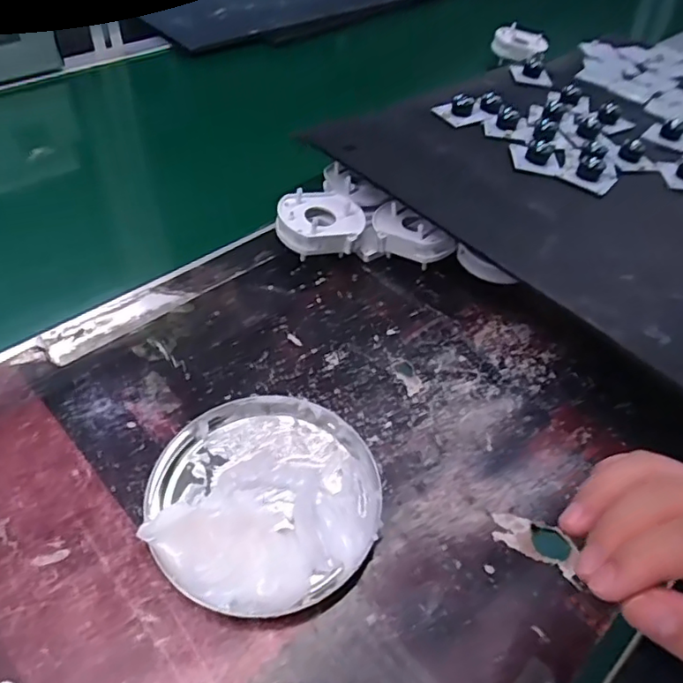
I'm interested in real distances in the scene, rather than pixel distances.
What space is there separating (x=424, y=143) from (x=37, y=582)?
1.456 ft

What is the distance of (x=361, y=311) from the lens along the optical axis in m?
0.43

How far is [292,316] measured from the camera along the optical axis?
42.7cm

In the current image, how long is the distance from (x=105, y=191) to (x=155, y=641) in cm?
89.0

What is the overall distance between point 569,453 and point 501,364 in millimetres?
78

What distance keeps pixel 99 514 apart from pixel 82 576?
0.112 feet

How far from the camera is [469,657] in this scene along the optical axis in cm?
27.7

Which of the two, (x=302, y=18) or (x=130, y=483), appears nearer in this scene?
(x=130, y=483)

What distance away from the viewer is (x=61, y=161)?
31.09 inches

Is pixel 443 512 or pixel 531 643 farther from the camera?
pixel 443 512

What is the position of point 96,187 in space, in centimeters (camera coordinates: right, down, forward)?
(-43.5, -27.3, 100.1)

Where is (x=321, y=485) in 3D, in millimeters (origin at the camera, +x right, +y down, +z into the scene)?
(-12, 85, 331)

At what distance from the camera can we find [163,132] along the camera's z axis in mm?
878

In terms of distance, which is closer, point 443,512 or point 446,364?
point 443,512

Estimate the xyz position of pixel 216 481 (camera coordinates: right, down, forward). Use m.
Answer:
(-0.074, 0.082, 0.332)

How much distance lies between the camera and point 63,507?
1.038ft

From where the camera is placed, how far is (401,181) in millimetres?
451

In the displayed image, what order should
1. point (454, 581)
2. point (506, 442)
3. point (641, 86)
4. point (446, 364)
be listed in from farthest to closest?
point (641, 86) → point (446, 364) → point (506, 442) → point (454, 581)

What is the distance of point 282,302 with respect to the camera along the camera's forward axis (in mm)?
439

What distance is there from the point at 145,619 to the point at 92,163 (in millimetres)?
865

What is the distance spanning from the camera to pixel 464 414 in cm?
37.3

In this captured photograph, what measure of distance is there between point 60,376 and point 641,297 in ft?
1.29

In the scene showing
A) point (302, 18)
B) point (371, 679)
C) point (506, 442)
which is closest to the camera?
point (371, 679)
